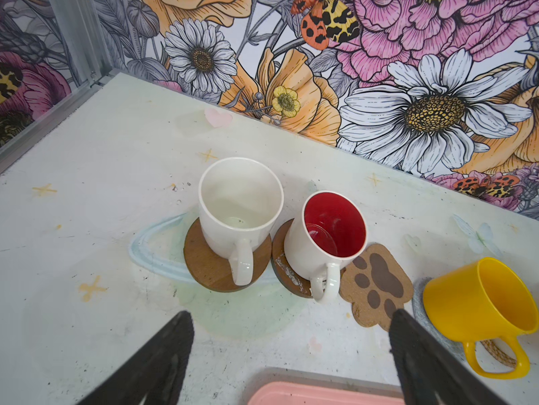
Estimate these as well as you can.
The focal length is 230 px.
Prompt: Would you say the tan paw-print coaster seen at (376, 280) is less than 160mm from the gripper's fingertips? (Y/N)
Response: N

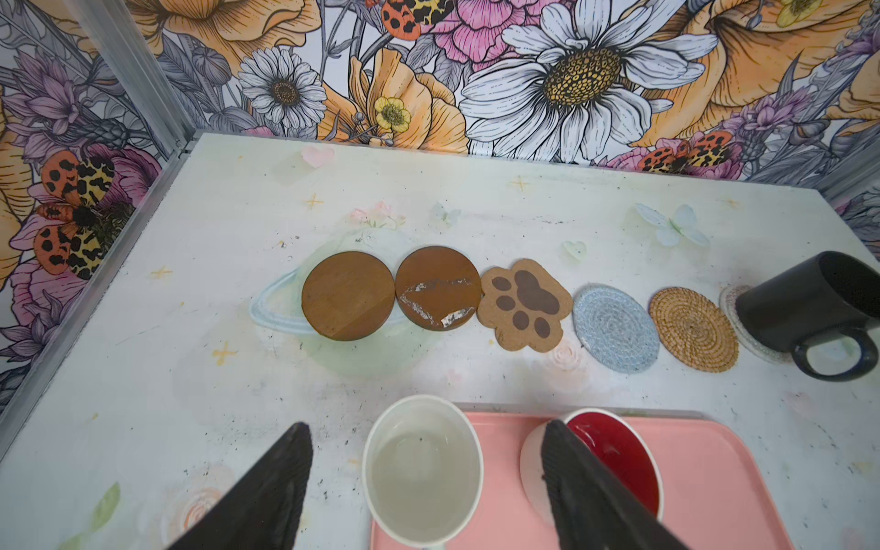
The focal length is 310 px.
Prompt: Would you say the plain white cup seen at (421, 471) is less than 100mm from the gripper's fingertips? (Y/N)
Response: N

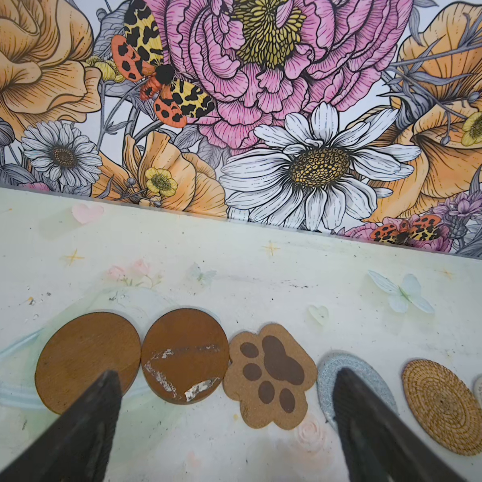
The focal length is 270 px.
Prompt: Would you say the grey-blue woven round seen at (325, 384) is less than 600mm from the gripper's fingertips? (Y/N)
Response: Y

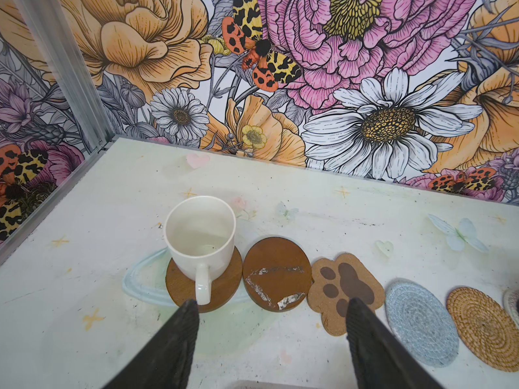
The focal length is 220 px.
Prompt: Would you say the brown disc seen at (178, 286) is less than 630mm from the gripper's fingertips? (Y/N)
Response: Y

